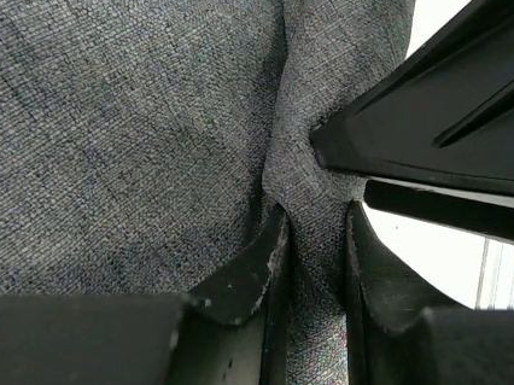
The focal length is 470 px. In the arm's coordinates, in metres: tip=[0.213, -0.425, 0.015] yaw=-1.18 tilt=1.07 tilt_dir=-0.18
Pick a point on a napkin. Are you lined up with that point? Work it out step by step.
Napkin: at (110, 77)
Going straight down, the gripper lands at: (289, 206)
Offset right in the picture ≈ -0.059 m
Offset up in the picture ≈ 0.038 m
Picture right, in the arm's axes = (cos(yaw), sin(yaw)) = (cos(-1.18), sin(-1.18)) = (0.381, -0.925)
Picture up, in the arm's axes = (-sin(yaw), cos(yaw)) = (0.925, 0.381)
Move = offset right × picture right + offset up × picture up = -0.059 × (0.381, -0.925) + 0.038 × (0.925, 0.381) = (0.013, 0.069) m
Goal = tip + move = (0.213, -0.425) + (0.013, 0.069) = (0.226, -0.356) m
Distance to move = √(0.013² + 0.069²) = 0.070 m
Lined up (within 0.02 m)? 0.070 ≥ 0.02, so no
